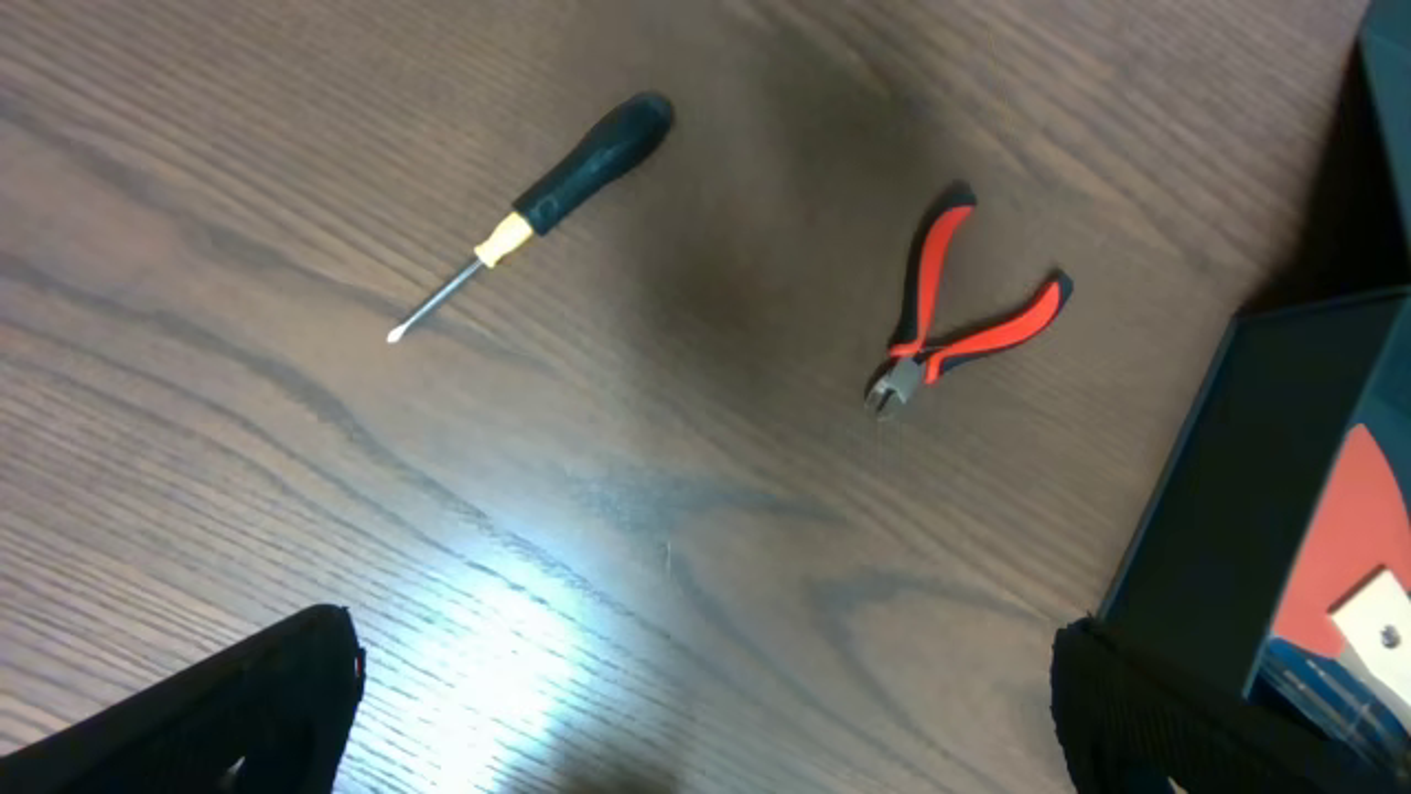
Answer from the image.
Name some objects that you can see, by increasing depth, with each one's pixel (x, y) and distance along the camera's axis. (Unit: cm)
black screwdriver: [629, 133]; 29.4 cm
red wire cutter: [916, 360]; 31.4 cm

